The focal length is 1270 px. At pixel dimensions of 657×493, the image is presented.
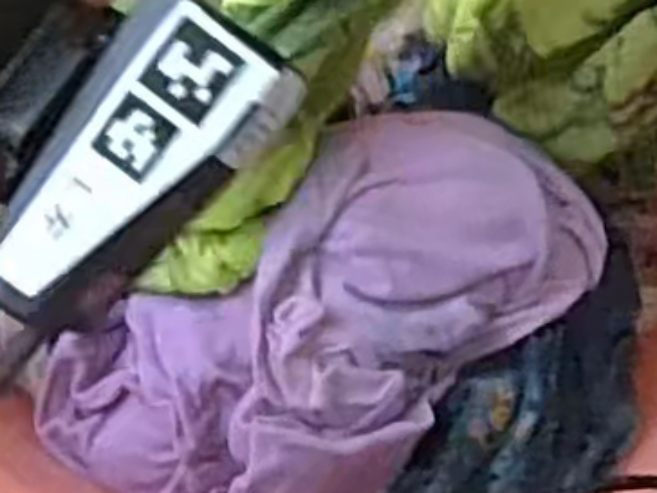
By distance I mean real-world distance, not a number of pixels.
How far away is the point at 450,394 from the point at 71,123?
0.312 m

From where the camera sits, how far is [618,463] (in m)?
0.560

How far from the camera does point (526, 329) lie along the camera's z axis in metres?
0.539

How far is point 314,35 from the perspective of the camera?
0.467 metres

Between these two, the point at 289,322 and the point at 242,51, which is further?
the point at 289,322

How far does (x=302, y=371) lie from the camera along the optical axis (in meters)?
0.488

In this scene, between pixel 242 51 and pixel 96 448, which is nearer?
pixel 242 51

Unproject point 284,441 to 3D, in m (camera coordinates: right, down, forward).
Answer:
(-0.017, 0.073, 0.478)

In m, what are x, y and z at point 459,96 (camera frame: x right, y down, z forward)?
(0.066, -0.076, 0.647)

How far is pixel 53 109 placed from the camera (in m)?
0.236

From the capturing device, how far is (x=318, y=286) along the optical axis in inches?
19.96

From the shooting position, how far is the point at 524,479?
521 mm

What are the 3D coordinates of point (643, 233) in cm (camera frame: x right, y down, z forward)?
(15.6, -0.7, 64.5)

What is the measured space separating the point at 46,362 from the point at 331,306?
127 millimetres

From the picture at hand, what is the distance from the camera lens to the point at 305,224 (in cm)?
51.1

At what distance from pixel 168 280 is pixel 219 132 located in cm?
28.0

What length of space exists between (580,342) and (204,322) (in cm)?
16.2

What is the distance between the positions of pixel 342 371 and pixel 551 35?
0.497ft

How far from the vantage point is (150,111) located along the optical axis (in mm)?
232

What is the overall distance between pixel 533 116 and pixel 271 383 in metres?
0.196

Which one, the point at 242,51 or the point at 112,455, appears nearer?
the point at 242,51
